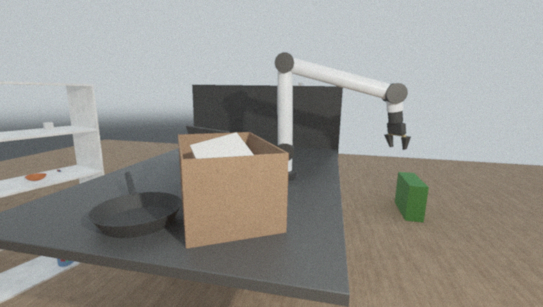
<question>Depth estimate for point column 238, row 167, please.
[a] 11.0 in
[b] 26.4 in
[c] 7.1 in
[d] 17.0 in</question>
<answer>b</answer>
<question>Which is farther away in this picture, point column 214, row 200 or the pan located at column 135, row 212?
[a] point column 214, row 200
[b] the pan located at column 135, row 212</question>
<answer>b</answer>
<question>How much farther from the viewer is point column 455, row 248 than point column 244, row 149?
[a] 14.7 in
[b] 48.7 in
[c] 26.7 in</question>
<answer>b</answer>
<question>Of point column 123, row 197 and point column 316, row 100, which is a longer way from the camera?
[a] point column 123, row 197
[b] point column 316, row 100</question>
<answer>b</answer>
<question>At what distance from the camera does point column 322, row 254 appear?
[a] 13.6 in
[b] 25.8 in</question>
<answer>b</answer>
<question>I'd like to know the distance between point column 214, row 200 and the pan located at column 135, row 212.
[a] 18.9 in
[b] 13.4 in</question>
<answer>b</answer>
<question>Work out how far point column 455, row 248 is from point column 322, row 254.
[a] 75.9 in
[b] 191.2 in
[c] 120.5 in</question>
<answer>a</answer>
